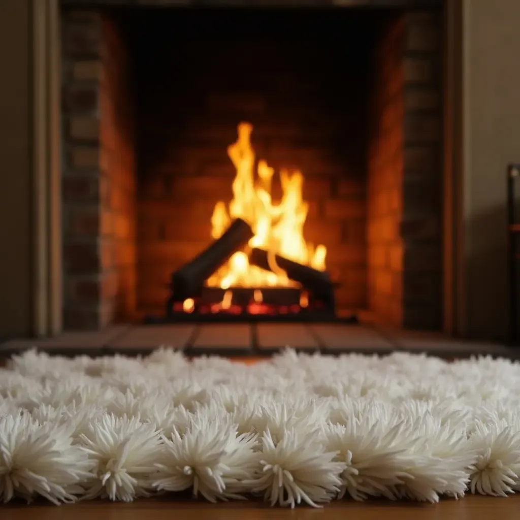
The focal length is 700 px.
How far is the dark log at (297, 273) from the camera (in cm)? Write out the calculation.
Opposite edges: (252, 248), (333, 295)
Physical size ~ 41.1 cm
Apparent size = sqrt((333 - 252)**2 + (295 - 248)**2) = 94 px
Distance from the camera = focal length * physical size / apparent size = 700 * 41.1 / 94 = 306.1 cm
